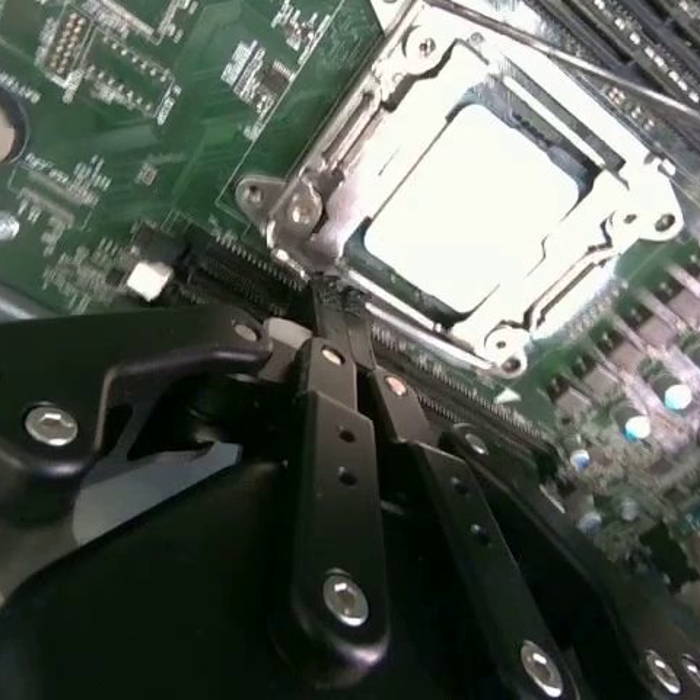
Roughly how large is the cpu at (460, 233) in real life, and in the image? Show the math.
Actual size ≈ 4.4 cm
Edges: (418, 287), (532, 143)
Size in the image = √((532 − 418)² + (287 − 143)²) = 184 px
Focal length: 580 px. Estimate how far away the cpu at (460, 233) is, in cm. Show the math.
Distance = focal length × actual size / size in the image = 580 × 4.4 / 184 = 13.9 cm
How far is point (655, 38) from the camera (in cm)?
12.8
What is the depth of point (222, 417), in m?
0.109
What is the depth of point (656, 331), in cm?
16.3
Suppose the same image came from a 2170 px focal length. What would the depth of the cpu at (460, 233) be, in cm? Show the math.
Distance = focal length × actual size / size in the image = 2170 × 4.4 / 184 = 51.9 cm
